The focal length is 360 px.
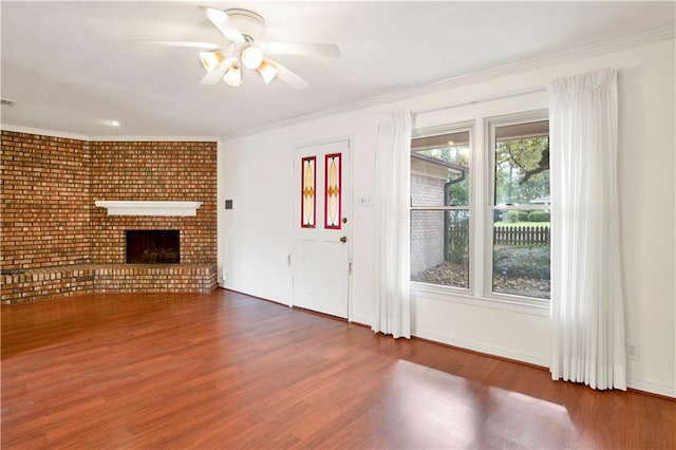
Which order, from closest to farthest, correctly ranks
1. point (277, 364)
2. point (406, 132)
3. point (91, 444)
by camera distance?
1. point (91, 444)
2. point (277, 364)
3. point (406, 132)

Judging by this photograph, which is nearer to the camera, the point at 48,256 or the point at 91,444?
the point at 91,444

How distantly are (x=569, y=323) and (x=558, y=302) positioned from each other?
0.17 metres

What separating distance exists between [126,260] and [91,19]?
4.59 m

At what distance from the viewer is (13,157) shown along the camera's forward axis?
515cm

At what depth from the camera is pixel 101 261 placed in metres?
5.93

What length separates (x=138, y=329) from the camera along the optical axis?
12.7ft

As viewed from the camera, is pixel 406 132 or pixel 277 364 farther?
pixel 406 132

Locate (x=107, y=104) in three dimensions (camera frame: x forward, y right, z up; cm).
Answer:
(416, -268, 140)

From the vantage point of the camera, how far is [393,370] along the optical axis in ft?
9.59

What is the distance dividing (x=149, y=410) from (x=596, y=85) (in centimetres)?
384

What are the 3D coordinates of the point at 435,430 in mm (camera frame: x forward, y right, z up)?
(2096, 571, -1200)

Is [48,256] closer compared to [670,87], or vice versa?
[670,87]

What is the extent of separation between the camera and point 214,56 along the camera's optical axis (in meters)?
2.51

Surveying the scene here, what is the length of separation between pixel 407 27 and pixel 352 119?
5.82ft

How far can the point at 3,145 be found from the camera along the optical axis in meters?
5.08

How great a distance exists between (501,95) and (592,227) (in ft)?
4.42

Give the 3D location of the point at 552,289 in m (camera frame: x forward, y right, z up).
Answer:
(2.85, 1.70, -0.52)

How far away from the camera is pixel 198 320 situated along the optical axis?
166 inches

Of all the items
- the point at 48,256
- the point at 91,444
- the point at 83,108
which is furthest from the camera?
the point at 48,256

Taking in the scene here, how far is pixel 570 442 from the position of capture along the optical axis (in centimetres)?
201

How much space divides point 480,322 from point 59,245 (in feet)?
20.1

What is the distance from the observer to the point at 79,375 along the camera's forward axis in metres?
2.76
